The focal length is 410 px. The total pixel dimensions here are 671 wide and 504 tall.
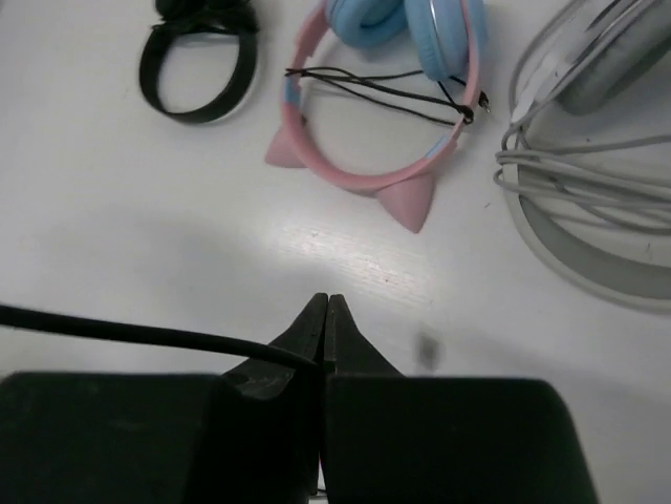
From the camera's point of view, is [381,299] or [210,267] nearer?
[381,299]

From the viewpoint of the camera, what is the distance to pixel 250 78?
0.413m

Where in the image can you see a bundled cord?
(597,210)

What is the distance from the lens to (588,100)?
0.274 meters

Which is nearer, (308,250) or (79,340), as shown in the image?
(308,250)

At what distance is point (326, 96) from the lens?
39.9 centimetres

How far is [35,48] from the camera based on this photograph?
56.1 centimetres

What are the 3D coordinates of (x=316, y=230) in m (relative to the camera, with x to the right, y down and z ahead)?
(-0.027, -0.017, 0.383)

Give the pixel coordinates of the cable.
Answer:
(126, 333)

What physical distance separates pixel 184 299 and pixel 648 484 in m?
0.413

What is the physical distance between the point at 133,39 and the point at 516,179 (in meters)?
0.484

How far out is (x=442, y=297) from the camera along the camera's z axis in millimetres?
338

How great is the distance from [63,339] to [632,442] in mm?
559

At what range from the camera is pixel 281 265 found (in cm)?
39.0

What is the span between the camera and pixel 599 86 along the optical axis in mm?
261

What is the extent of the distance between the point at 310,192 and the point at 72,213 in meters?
0.314

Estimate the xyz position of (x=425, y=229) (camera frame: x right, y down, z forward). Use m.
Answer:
(0.068, -0.017, 0.350)

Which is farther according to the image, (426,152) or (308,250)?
(308,250)

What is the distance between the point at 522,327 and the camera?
31.5 cm
